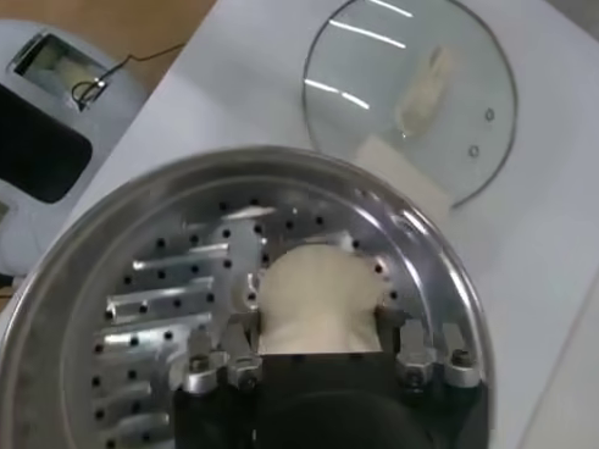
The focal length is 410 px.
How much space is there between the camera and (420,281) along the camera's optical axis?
29.4 cm

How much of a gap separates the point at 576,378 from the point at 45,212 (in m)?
1.010

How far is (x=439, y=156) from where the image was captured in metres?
0.486

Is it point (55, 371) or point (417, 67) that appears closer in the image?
point (55, 371)

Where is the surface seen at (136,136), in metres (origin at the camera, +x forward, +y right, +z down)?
(0.450, -0.180, -0.097)

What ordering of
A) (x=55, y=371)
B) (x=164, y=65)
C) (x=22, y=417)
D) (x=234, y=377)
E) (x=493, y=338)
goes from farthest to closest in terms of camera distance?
(x=164, y=65) → (x=493, y=338) → (x=55, y=371) → (x=22, y=417) → (x=234, y=377)

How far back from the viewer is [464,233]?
478 millimetres

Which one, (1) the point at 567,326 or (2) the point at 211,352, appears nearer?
(2) the point at 211,352

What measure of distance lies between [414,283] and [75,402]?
25.2 cm

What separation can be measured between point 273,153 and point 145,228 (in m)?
0.107

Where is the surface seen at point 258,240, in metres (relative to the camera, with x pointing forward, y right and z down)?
(0.307, -0.031, 0.012)

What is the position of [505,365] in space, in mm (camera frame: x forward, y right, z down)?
(471, 246, 168)

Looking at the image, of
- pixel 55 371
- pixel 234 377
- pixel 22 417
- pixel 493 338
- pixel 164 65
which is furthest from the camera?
pixel 164 65

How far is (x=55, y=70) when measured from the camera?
3.345 feet

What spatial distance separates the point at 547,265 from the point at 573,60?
0.279 m

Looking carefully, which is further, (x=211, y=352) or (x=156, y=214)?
(x=156, y=214)

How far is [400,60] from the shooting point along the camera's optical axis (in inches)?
19.22

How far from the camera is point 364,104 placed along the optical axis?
476 millimetres

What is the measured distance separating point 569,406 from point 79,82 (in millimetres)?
1178

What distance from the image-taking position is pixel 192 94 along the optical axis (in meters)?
0.462

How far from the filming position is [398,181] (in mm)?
461

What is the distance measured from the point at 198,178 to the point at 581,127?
506 mm

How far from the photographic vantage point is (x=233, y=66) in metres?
0.470
